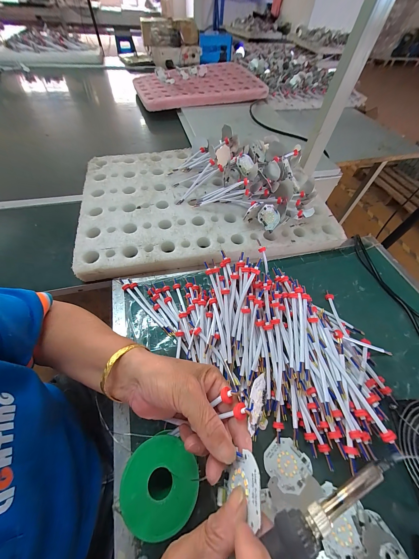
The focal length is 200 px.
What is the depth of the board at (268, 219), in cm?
41.3
